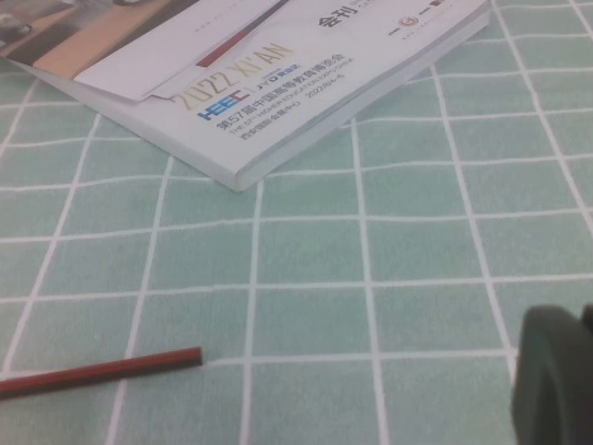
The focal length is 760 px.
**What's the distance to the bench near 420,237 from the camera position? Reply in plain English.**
The depth of the bench near 420,237 is 335 millimeters.

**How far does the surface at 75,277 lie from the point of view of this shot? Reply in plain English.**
The camera sees the surface at 75,277 at a depth of 334 millimeters.

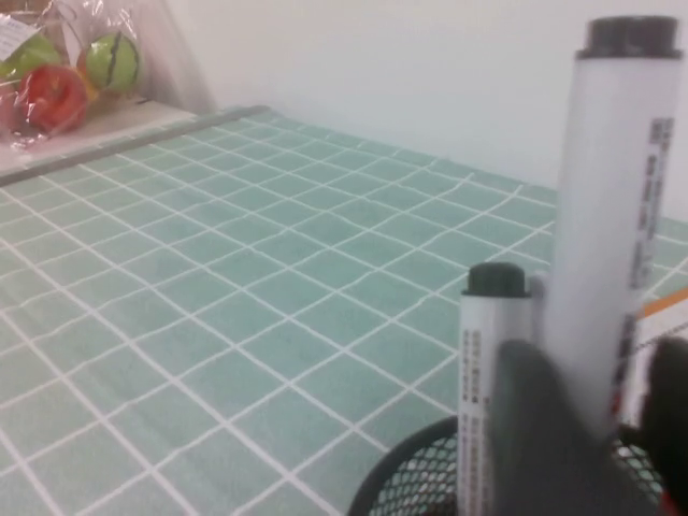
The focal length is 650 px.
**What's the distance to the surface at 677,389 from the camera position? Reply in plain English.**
The depth of the surface at 677,389 is 103 millimeters.

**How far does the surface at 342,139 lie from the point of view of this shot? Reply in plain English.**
The camera sees the surface at 342,139 at a depth of 716 millimeters.

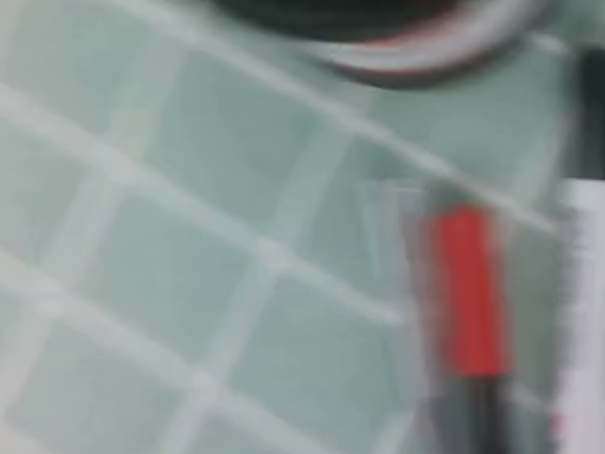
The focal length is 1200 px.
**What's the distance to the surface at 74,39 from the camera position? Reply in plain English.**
The depth of the surface at 74,39 is 317 millimeters.

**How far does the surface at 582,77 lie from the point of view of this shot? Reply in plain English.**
The camera sees the surface at 582,77 at a depth of 279 millimeters.

